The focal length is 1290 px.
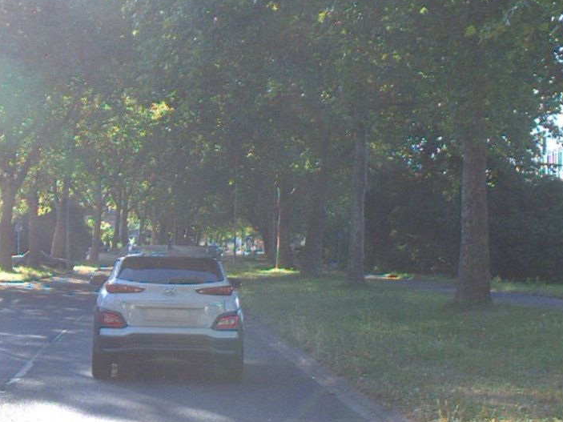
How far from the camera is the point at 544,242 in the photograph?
208 ft

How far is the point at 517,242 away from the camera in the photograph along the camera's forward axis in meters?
64.8

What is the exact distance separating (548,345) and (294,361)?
358cm

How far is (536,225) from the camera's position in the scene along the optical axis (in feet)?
208

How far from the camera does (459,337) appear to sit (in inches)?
791

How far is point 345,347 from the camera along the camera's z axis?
18.8 metres

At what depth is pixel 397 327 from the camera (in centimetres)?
2231

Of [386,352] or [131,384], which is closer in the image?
[131,384]

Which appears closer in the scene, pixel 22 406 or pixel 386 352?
pixel 22 406

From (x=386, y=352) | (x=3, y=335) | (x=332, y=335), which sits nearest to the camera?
(x=386, y=352)

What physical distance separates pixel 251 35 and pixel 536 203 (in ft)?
126

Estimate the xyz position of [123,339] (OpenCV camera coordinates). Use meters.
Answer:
(-1.77, 1.37, 14.37)

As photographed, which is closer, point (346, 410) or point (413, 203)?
point (346, 410)

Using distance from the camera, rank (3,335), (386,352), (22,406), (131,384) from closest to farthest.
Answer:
1. (22,406)
2. (131,384)
3. (386,352)
4. (3,335)

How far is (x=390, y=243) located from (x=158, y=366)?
199 feet

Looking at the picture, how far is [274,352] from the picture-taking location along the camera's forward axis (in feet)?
66.1

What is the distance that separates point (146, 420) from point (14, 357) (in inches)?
272

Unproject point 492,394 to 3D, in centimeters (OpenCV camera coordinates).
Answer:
(205, 171, 1287)

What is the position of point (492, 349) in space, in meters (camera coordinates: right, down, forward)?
(2.84, 1.79, 17.88)

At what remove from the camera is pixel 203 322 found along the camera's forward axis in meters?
14.4

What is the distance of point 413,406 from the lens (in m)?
12.3

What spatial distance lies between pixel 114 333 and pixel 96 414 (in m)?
2.48

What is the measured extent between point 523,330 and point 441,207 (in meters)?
46.0
